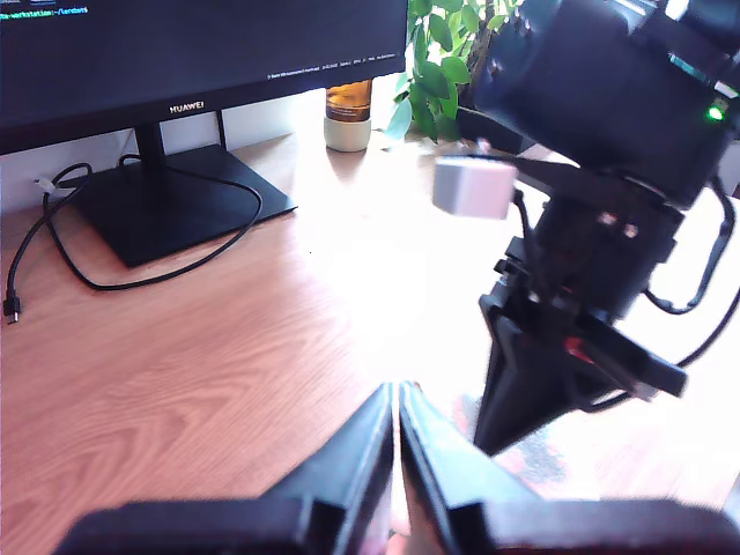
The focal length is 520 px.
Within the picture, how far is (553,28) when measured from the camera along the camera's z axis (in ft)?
0.666

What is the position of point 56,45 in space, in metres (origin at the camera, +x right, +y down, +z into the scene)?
(-0.230, -0.170, 0.374)

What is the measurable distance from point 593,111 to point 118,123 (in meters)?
0.375

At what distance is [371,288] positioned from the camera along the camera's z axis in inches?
18.27

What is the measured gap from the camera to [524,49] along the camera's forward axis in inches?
8.59

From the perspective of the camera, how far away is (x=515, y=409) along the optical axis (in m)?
0.268

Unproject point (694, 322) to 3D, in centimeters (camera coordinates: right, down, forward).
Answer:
(27.9, 3.4, 46.4)

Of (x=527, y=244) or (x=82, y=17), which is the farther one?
(x=82, y=17)

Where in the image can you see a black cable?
(69,266)

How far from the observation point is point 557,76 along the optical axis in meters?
0.210

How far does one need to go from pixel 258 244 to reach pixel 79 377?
0.197 meters

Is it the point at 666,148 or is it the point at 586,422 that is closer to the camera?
the point at 666,148

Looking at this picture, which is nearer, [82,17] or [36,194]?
[82,17]

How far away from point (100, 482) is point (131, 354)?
0.102 meters

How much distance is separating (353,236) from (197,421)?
0.249 m

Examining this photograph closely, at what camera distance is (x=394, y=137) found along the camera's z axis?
72.1cm

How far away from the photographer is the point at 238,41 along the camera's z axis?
46.2 centimetres

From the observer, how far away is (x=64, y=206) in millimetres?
523
